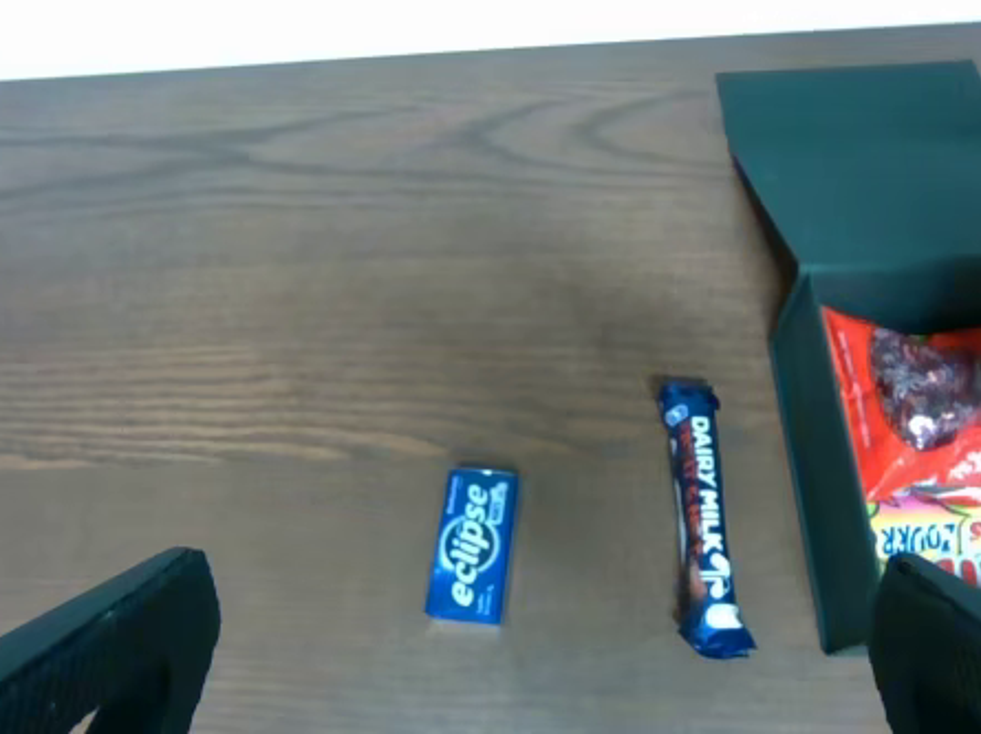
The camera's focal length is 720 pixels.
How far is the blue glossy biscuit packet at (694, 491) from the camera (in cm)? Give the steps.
True span ≈ 14.4 cm
Opposite edges: (678, 382), (720, 657)
Span in the image = sqrt((720 - 678)^2 + (657 - 382)^2) = 278 px
Depth = focal length * true span / span in the image = 720 * 14.4 / 278 = 37.3 cm
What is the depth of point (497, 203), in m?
0.514
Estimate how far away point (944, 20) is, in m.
0.580
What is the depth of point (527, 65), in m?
0.581
